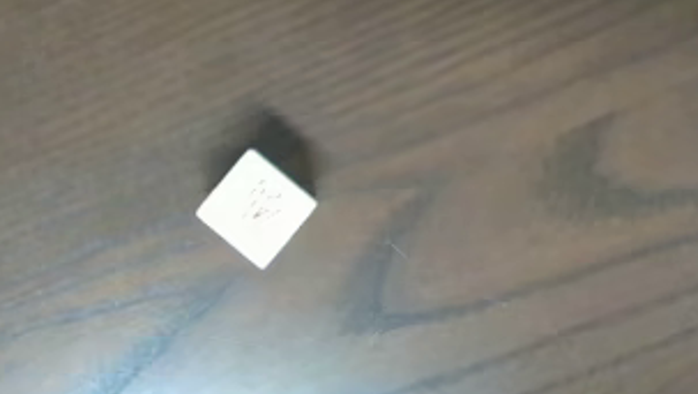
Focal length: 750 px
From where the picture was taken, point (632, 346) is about 29.7 centimetres away.
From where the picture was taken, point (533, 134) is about 29.2 centimetres away.
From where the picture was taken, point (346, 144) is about 28.8 centimetres away.
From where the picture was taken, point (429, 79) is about 28.9 centimetres away.
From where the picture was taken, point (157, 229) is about 28.4 centimetres away.
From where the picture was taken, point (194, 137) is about 28.4 centimetres away.
